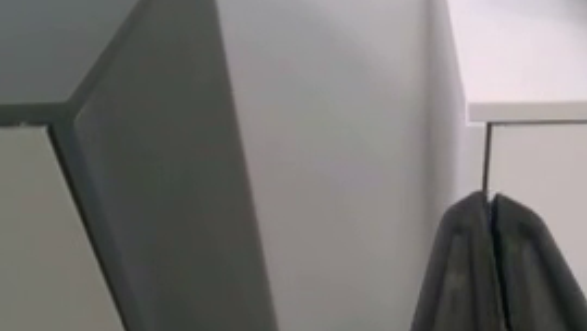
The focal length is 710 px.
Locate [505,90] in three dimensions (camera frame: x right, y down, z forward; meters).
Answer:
(0.110, -0.039, 0.364)

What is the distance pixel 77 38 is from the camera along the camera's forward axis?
442 mm

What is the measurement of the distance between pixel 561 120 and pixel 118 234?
0.254 metres

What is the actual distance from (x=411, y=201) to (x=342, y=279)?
0.452ft

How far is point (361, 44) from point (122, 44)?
10.86 inches

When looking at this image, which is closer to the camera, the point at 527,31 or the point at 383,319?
the point at 527,31

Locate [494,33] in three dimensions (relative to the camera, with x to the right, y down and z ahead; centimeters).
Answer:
(11.7, -7.7, 41.3)

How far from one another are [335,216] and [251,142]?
12.1 centimetres

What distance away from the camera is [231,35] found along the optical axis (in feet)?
2.248

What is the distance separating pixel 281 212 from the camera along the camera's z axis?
2.572 feet

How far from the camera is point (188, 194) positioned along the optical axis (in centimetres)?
56.2

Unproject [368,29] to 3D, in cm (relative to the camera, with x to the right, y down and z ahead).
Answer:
(7.0, -12.2, 66.1)

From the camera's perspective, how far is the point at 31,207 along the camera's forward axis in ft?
1.339

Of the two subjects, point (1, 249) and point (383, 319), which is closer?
point (1, 249)

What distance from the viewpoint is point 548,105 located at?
35.4 centimetres

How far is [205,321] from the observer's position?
0.593m

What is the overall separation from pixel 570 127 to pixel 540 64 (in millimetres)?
43

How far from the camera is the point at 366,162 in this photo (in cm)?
73.8

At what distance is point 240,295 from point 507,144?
0.408 metres

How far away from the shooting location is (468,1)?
45.0 centimetres
